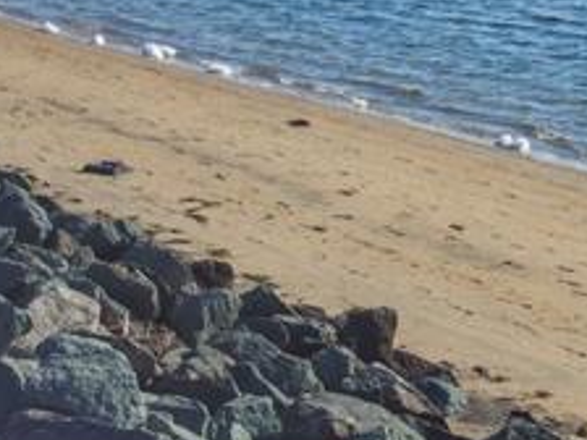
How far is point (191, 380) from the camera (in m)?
8.359
